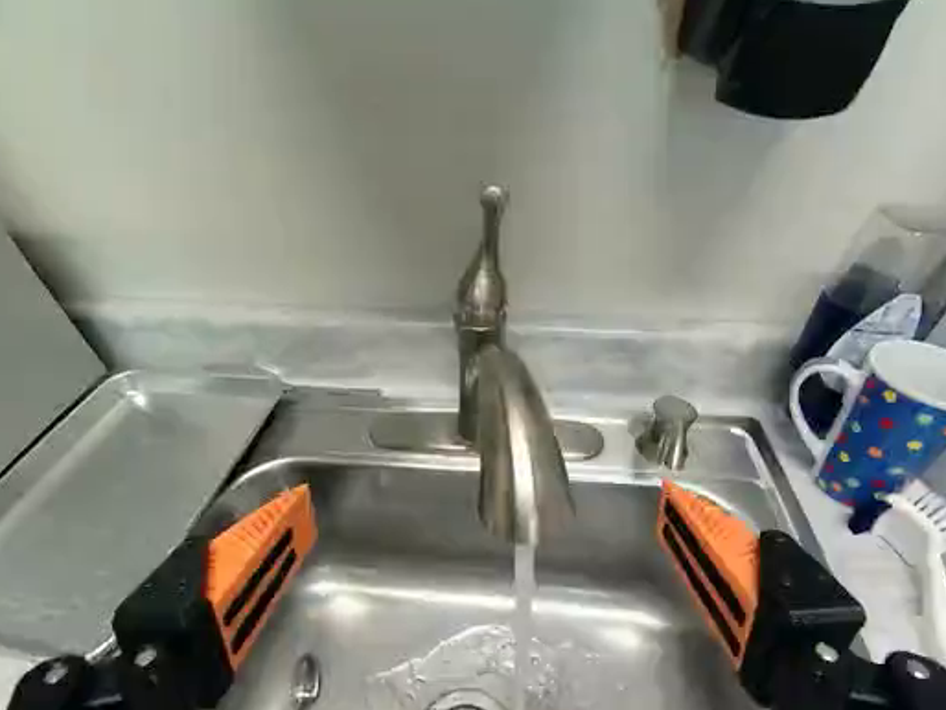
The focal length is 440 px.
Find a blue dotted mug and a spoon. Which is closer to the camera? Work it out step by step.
Blue dotted mug: pixel (917, 396), depth: about 33.6 cm
Spoon: pixel (308, 679), depth: about 50.6 cm
Comparison: 33.6 < 50.6
Closer to the camera: blue dotted mug
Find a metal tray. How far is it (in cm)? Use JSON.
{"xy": [30, 574], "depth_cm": 38.9}
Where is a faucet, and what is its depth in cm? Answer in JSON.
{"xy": [505, 422], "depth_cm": 23.9}
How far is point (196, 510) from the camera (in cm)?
43.6
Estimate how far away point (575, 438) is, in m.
0.495
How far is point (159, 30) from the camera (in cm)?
35.6
